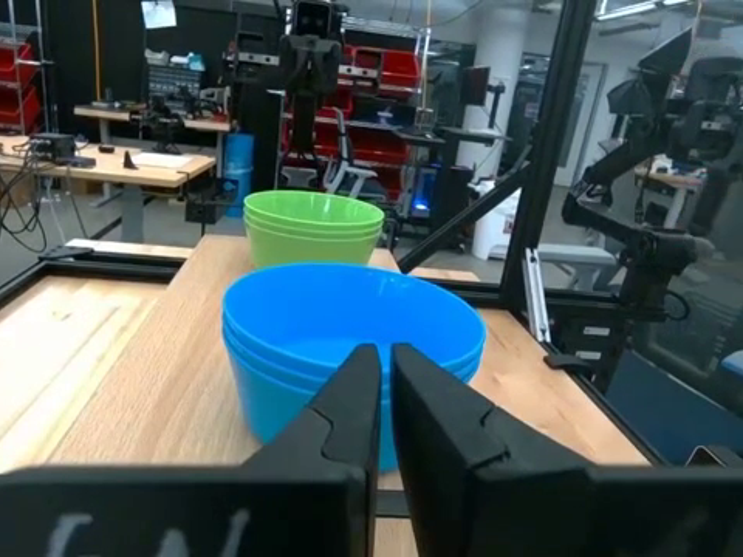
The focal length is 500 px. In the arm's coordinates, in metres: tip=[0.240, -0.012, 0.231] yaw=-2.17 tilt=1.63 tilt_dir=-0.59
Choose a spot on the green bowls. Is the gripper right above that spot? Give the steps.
Green bowls: at (315, 232)
Where the gripper would land: below the picture
Offset right in the picture: about -0.029 m
Offset up in the picture: about 0.267 m
Picture right, in the arm's axes = (cos(yaw), sin(yaw)) = (cos(-2.17), sin(-2.17)) = (-0.564, -0.826)
Picture up, in the arm's axes = (-sin(yaw), cos(yaw)) = (0.826, -0.564)
Move = offset right * picture right + offset up * picture up = -0.029 * (-0.564, -0.826) + 0.267 * (0.826, -0.564) = (0.237, -0.127) m
New position = tip + move = (0.240, -0.012) + (0.237, -0.127) = (0.477, -0.139) m
Length of the move = sqrt(0.237^2 + (-0.127)^2) = 0.269 m
Lined up (within 0.02 m)? 0.269 >= 0.02, so no
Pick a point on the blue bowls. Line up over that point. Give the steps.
Blue bowls: at (316, 327)
Where the gripper would land: below the picture
Offset right in the picture: about -0.019 m
Offset up in the picture: about 0.160 m
Picture right, in the arm's axes = (cos(yaw), sin(yaw)) = (cos(-2.17), sin(-2.17)) = (-0.564, -0.826)
Picture up, in the arm's axes = (-sin(yaw), cos(yaw)) = (0.826, -0.564)
Move = offset right * picture right + offset up * picture up = -0.019 * (-0.564, -0.826) + 0.160 * (0.826, -0.564) = (0.143, -0.075) m
New position = tip + move = (0.240, -0.012) + (0.143, -0.075) = (0.383, -0.087) m
Length of the move = sqrt(0.143^2 + (-0.075)^2) = 0.161 m
Already lined up (within 0.02 m)? 0.161 >= 0.02, so no
